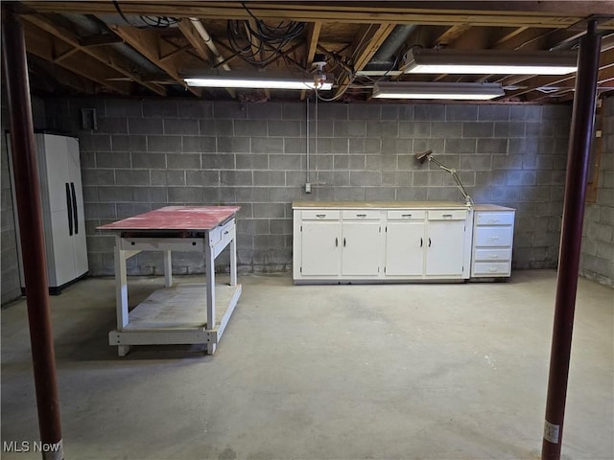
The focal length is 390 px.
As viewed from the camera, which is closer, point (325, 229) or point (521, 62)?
point (521, 62)

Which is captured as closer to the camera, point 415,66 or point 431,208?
point 415,66

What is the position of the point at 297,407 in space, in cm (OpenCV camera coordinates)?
(-5, 103, 226)

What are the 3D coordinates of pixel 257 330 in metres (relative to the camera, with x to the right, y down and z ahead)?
(-0.42, 0.85, 3.34)

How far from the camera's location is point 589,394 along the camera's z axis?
7.92 feet

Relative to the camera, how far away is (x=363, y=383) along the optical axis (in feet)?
8.25

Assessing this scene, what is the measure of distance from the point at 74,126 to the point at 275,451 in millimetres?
4532

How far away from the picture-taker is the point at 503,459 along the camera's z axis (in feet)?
6.11

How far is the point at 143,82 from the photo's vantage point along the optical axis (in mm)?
4008

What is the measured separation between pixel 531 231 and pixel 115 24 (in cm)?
526

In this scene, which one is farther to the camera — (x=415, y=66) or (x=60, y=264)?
(x=60, y=264)

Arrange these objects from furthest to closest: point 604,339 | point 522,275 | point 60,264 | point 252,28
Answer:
1. point 522,275
2. point 60,264
3. point 604,339
4. point 252,28

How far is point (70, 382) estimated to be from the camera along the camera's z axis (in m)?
2.50

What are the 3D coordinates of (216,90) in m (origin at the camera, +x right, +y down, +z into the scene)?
(-1.11, -1.71, 4.80)

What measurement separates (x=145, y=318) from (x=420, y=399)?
2082 mm

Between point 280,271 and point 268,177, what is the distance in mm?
1243

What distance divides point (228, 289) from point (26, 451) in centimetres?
211

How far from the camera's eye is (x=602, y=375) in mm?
2633

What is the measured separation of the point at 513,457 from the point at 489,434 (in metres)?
0.16

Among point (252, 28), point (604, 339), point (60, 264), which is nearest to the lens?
point (252, 28)

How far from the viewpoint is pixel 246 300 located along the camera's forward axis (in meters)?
4.09

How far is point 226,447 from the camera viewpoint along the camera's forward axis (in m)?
1.94

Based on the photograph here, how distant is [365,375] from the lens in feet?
8.59
